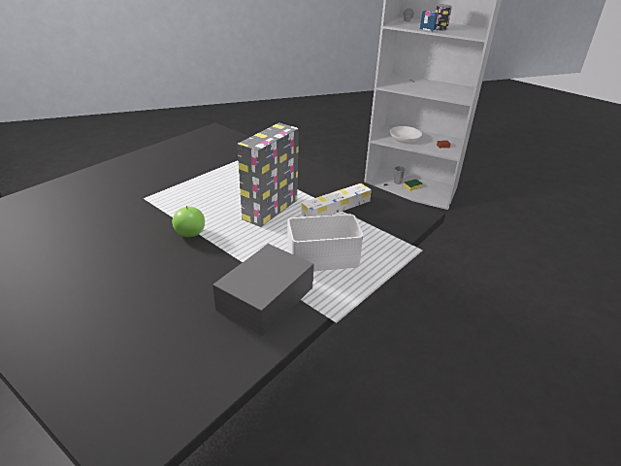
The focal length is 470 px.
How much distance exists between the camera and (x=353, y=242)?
1.052 m

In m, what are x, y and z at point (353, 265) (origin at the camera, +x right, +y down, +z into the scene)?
(0.100, 0.076, 1.091)

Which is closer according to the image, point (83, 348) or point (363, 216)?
point (83, 348)

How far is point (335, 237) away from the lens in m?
1.155

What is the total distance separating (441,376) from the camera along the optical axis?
1741 mm

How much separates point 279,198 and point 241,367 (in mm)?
523

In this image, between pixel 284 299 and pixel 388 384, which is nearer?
pixel 284 299

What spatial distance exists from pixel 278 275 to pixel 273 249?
87 millimetres

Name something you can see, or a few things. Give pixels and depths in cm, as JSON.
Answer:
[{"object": "box", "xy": [337, 201], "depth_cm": 126.7}, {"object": "bin", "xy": [326, 249], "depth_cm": 105.0}]

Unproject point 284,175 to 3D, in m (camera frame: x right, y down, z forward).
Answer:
(-0.067, -0.151, 1.233)

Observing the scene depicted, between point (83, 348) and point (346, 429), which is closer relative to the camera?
point (83, 348)

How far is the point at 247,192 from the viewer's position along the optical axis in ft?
3.884

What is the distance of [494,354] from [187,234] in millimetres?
1320

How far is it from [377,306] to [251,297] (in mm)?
1224

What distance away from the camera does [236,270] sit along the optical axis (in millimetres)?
968

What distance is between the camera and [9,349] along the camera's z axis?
0.874m

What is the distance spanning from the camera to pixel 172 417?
766 millimetres

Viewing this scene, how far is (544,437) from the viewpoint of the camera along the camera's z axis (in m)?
1.545
